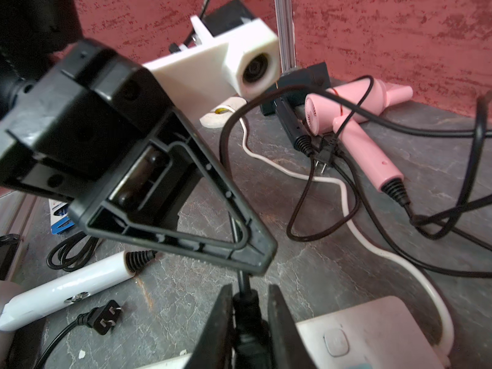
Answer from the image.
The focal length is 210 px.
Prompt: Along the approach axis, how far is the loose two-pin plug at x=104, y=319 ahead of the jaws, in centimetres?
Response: 7.2 centimetres

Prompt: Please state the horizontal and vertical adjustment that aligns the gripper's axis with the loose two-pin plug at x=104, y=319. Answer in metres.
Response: 0.158 metres left / 0.134 metres down

